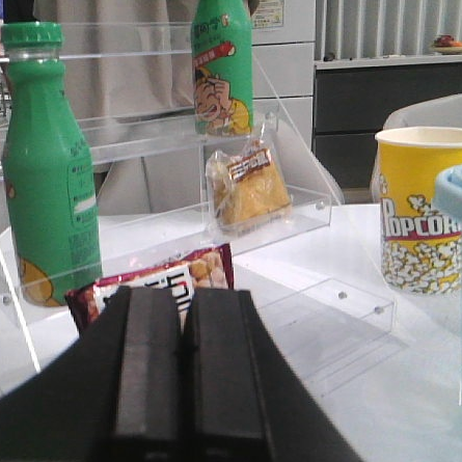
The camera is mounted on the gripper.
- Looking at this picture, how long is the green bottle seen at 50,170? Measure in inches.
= 7.9
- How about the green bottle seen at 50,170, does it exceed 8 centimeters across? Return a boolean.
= False
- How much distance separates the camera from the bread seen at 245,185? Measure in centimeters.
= 49.5
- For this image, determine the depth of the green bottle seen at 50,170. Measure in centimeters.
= 35.9
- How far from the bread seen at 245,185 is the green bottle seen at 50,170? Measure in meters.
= 0.205
